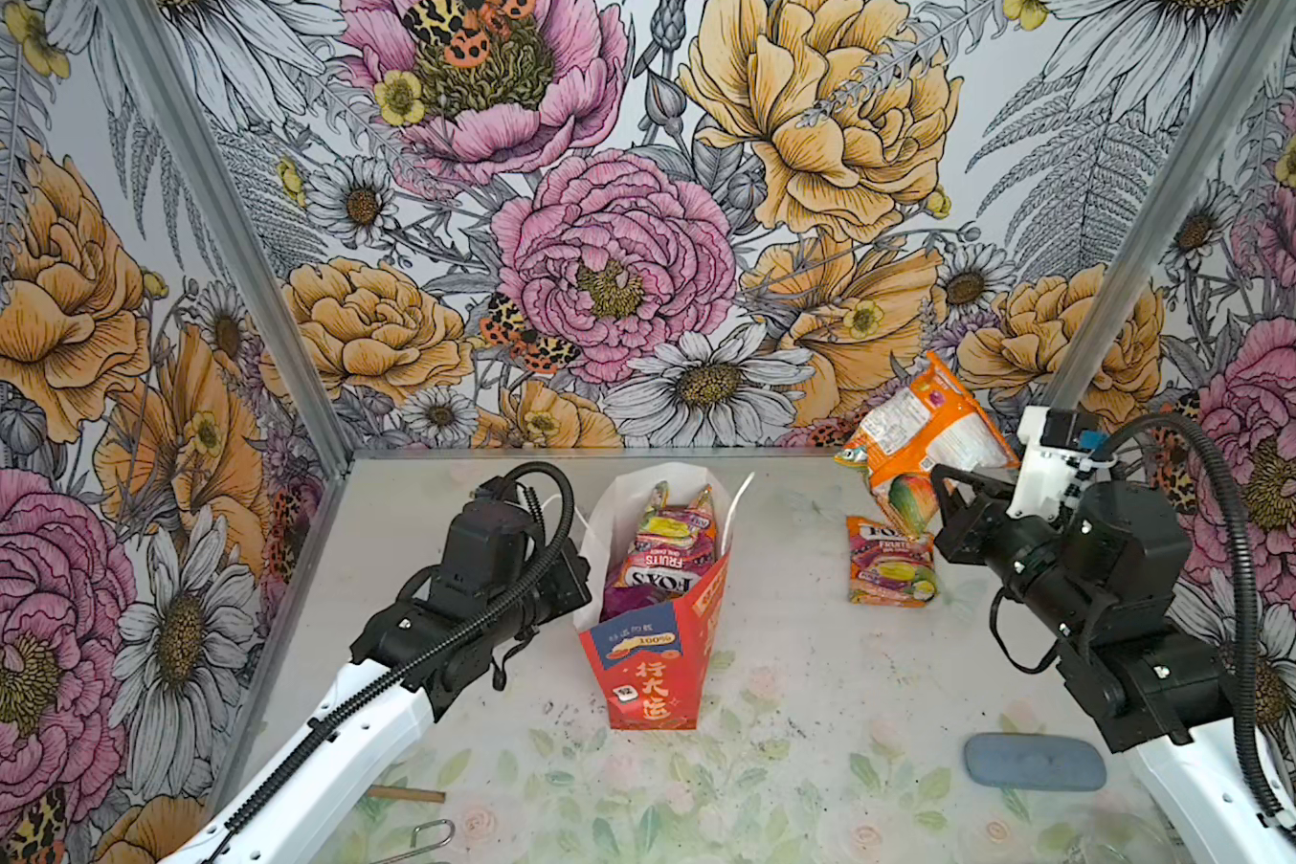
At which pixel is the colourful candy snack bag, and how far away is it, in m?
(673, 545), 0.857 m
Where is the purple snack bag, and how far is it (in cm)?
(615, 598), 89.6 cm
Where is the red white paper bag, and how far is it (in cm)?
(651, 666), 81.5 cm
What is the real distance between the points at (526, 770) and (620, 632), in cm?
27.1
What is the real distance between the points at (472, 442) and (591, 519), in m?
0.539
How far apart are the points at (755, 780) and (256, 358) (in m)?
0.892
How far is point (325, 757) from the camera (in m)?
0.466
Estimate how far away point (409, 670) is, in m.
0.493
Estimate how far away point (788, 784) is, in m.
0.881
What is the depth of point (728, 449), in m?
1.280
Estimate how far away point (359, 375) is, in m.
1.156
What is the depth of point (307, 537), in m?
1.188
